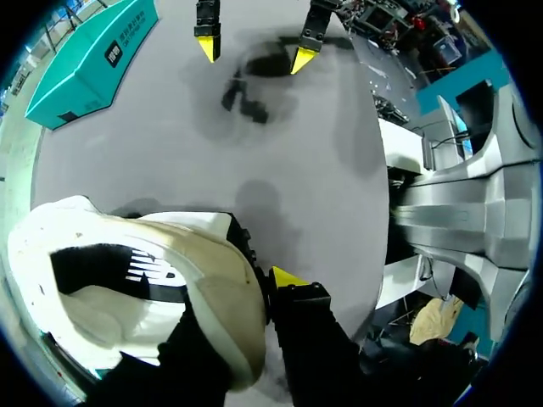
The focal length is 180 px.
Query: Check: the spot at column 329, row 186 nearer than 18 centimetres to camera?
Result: no
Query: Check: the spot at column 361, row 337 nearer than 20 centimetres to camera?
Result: no
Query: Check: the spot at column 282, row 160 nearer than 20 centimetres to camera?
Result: no
